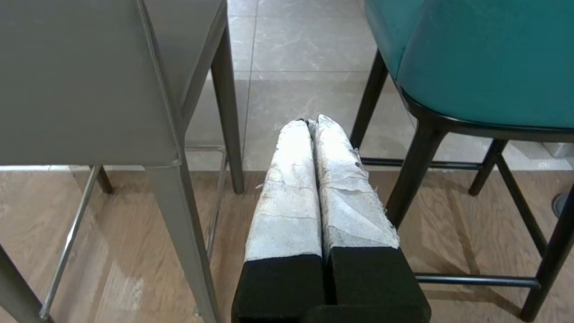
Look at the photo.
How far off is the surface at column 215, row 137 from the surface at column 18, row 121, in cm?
About 91.2 centimetres.
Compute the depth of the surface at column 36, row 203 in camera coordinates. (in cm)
102.5 centimetres.
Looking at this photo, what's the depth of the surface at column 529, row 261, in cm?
About 94.4 centimetres.
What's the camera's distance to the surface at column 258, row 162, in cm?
About 117.7 centimetres.
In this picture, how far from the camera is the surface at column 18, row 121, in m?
Estimated at 0.347 metres.
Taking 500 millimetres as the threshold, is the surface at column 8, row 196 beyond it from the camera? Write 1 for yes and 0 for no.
1
